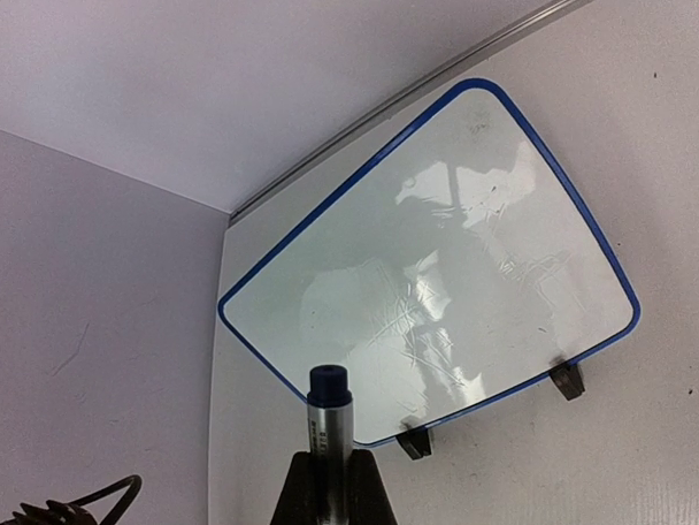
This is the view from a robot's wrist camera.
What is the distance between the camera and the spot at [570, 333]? About 255mm.
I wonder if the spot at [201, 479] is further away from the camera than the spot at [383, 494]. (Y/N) Y
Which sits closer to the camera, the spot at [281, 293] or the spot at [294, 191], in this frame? The spot at [281, 293] is the nearer one.
